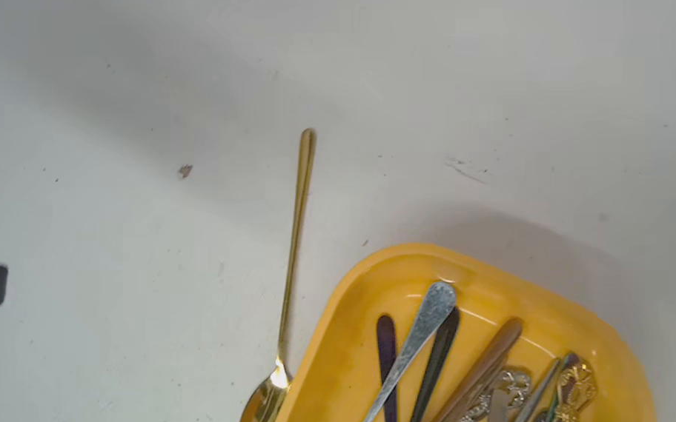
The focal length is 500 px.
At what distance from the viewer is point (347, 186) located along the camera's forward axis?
34.7 cm

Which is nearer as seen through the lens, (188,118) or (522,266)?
(522,266)

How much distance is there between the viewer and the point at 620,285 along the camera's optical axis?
0.310m

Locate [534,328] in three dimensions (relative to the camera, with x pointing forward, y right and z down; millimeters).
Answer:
(275, 109, 60)

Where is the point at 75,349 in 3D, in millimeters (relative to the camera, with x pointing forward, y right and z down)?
(341, -175, 87)

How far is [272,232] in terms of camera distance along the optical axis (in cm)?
34.5

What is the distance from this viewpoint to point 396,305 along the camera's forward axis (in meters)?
0.317

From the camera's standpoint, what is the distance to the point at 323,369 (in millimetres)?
283

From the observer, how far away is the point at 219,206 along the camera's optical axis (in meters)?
0.355

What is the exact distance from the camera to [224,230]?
1.146 feet

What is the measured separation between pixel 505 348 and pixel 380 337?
7.4cm

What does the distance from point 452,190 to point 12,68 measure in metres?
0.367

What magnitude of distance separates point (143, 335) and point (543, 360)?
0.831ft

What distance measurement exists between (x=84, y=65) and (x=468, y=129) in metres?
0.307

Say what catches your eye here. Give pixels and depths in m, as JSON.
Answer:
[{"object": "storage box", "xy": [625, 363], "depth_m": 0.234}, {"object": "box wall", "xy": [324, 366], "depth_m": 0.282}]

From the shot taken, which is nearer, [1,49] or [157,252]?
[157,252]

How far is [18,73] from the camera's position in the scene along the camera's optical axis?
40.9cm

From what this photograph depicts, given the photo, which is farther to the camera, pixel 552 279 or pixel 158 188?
pixel 158 188
